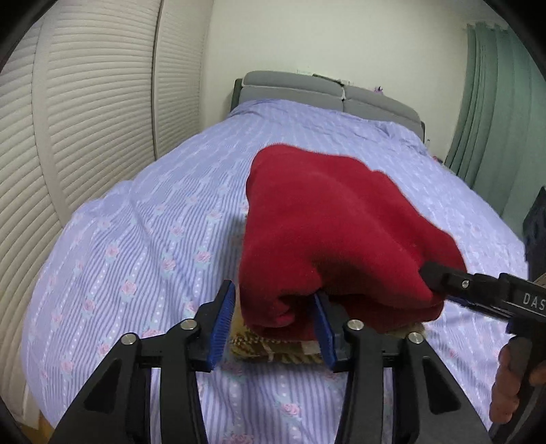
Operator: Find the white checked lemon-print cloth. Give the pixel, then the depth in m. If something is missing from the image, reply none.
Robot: none
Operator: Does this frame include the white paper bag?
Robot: No.
